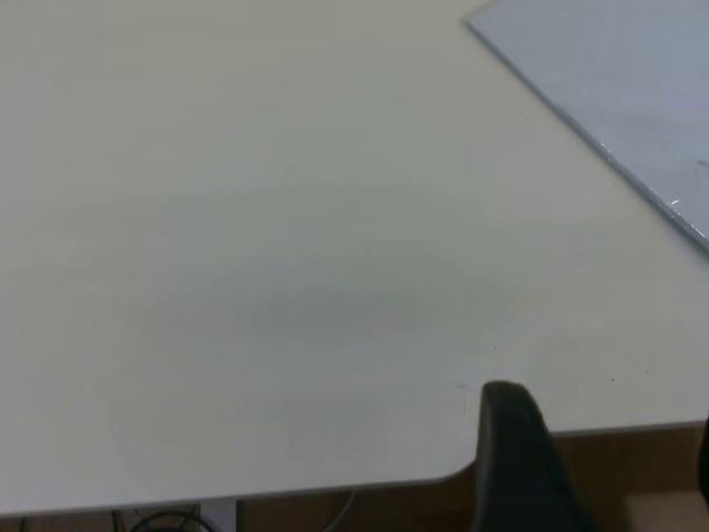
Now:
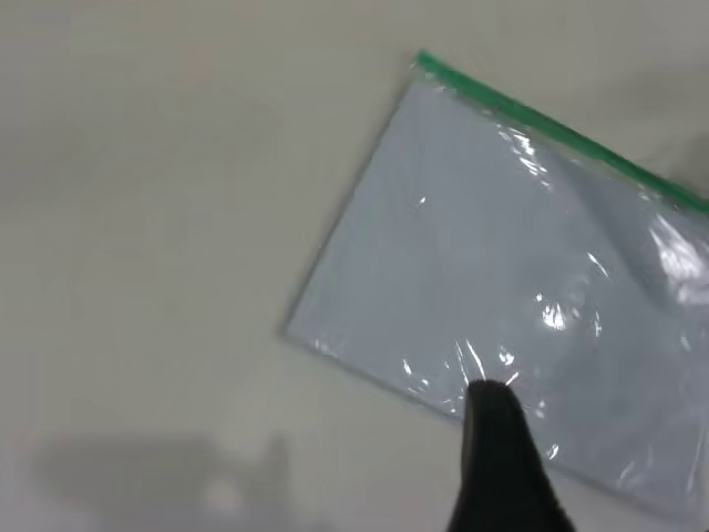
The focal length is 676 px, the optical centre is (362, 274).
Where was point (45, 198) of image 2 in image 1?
[338, 40]
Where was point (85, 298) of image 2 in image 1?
[349, 101]
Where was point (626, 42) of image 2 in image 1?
out of view
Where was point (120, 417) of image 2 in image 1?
[354, 175]
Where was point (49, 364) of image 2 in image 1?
[316, 134]
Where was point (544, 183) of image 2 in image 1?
out of view
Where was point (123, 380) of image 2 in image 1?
[361, 154]
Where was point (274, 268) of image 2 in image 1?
[485, 109]
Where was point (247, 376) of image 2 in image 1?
[449, 172]
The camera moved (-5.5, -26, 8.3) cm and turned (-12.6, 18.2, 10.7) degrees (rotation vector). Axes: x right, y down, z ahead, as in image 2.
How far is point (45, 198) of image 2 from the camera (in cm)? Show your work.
Same point in image 1: (338, 40)
Lens distortion: small
With the camera's turn undone = (338, 40) rotated by (12.6, -18.2, -10.7) degrees = (27, -139)
Disparity in y = -139 - 198 = -337 px
Pixels from centre = -139 - 274 = -413 px
Depth = (focal length * move down - pixels from centre * move ahead) / disparity = (676 * (-26) - (-413) * 8.3) / (-337) = (-17576 - (-3427.9)) / (-337) = -14148.1 / (-337) = 42.0 cm
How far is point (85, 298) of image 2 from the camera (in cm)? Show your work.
Same point in image 1: (349, 101)
Lens distortion: small
With the camera's turn undone = (349, 101) rotated by (12.6, -18.2, -10.7) degrees = (60, -61)
Disparity in y = -61 - 298 = -359 px
Pixels from centre = -61 - 274 = -335 px
Depth = (focal length * move down - pixels from centre * move ahead) / disparity = (676 * (-26) - (-335) * 8.3) / (-359) = (-17576 - (-2780.5)) / (-359) = -14795.5 / (-359) = 41.2 cm
